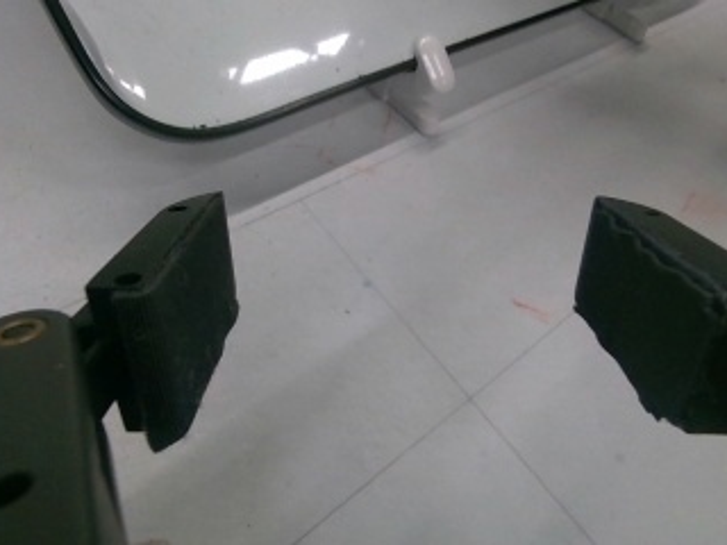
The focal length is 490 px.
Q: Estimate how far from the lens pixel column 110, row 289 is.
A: Approximately 75 mm.
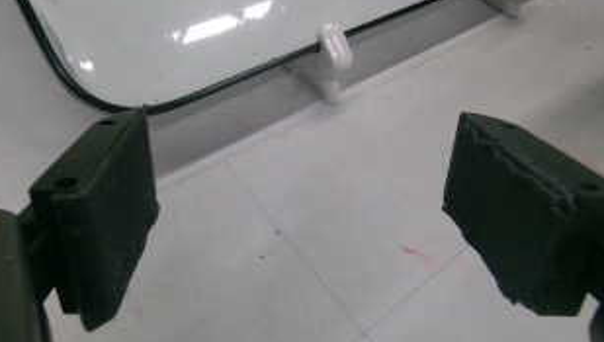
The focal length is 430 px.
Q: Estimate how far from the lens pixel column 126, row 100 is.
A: Approximately 153 mm.
